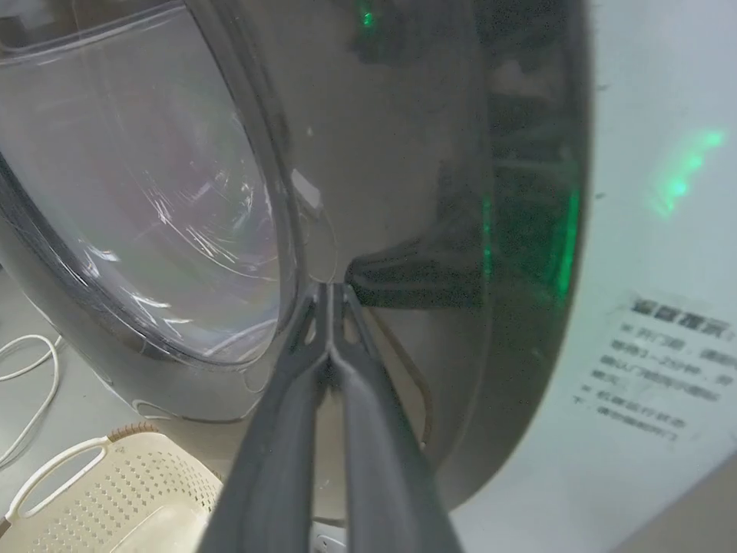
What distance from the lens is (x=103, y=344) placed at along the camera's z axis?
298 millimetres

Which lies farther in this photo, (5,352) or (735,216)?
(5,352)

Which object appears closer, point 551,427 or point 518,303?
point 518,303

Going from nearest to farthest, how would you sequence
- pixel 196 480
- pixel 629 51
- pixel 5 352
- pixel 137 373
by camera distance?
pixel 629 51 → pixel 137 373 → pixel 196 480 → pixel 5 352

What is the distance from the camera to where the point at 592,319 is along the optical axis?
109 millimetres

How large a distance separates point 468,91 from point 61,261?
0.367 metres

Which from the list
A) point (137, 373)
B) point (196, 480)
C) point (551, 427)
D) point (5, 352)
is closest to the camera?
point (551, 427)

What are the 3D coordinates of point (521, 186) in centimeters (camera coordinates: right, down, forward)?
(3.6, -2.1, 9.3)

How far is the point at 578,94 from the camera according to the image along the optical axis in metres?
0.081

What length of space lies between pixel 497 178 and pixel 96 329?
0.343 meters

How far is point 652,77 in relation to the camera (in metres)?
0.076

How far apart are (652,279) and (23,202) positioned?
411mm

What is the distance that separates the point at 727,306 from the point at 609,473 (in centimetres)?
7.8

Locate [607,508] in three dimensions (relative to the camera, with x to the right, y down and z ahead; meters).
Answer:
(0.090, 0.088, 0.149)

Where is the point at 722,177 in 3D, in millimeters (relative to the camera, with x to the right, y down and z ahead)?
(70, -20, 80)

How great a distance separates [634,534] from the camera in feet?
0.495

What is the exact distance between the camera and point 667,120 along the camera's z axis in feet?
0.259

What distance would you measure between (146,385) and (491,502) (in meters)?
0.257

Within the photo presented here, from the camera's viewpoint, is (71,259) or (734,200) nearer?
(734,200)

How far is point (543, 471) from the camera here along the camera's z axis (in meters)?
0.154

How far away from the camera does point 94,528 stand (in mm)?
416

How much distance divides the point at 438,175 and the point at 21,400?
0.861m

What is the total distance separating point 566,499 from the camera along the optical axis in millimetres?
159
